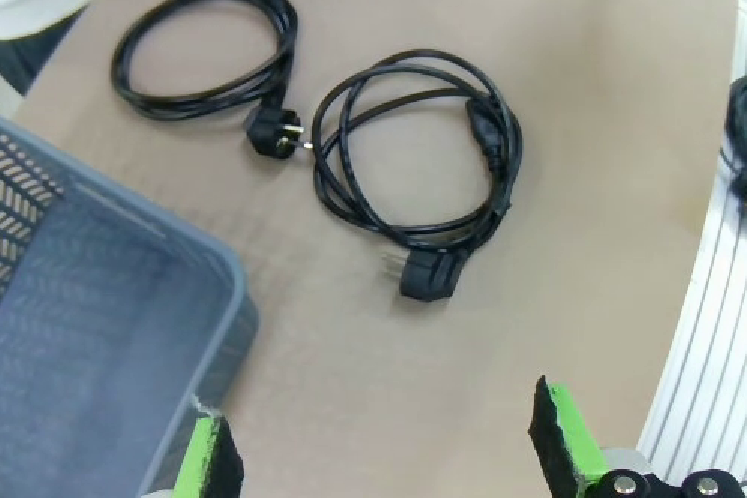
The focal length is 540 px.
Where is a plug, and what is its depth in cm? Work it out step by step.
Pixel: (275, 131)
Edges: (251, 143), (298, 121)
Apparent size = sqrt((298 - 251)^2 + (143 - 121)^2) = 52 px
Physical size ≈ 3.8 cm
Depth = focal length * physical size / apparent size = 540 * 3.8 / 52 = 39.5 cm
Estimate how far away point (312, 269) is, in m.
0.390
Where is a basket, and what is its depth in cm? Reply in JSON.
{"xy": [84, 321], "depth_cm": 36.4}
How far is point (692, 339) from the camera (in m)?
0.558
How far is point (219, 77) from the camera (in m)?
0.411
